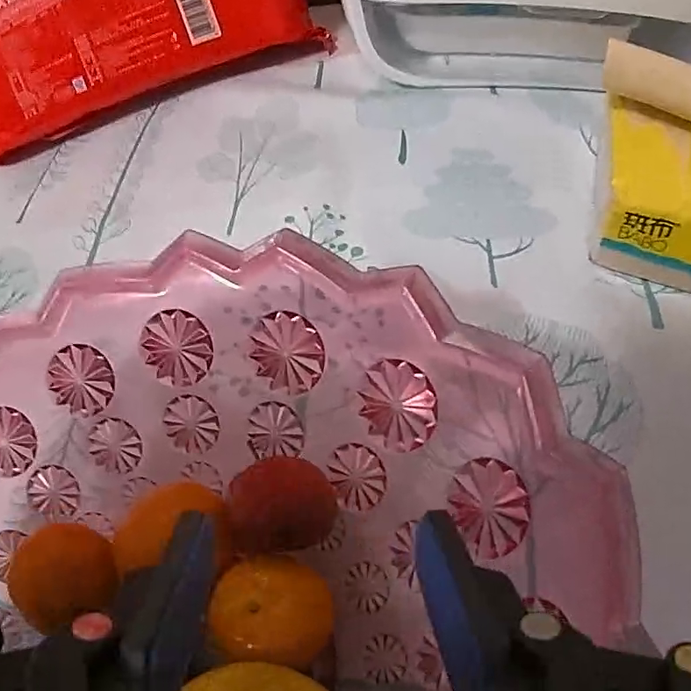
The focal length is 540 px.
If a vertical line is drawn on the image halfway between the small orange at (60, 569) and the red speckled fruit at (279, 501), is the red speckled fruit at (279, 501) to its left or right?
A. left B. right
=> B
In a mirrored, selfie-style preview of this shot, which way from the small orange at (60, 569) is the red speckled fruit at (279, 501): right or left?
A. right B. left
=> B
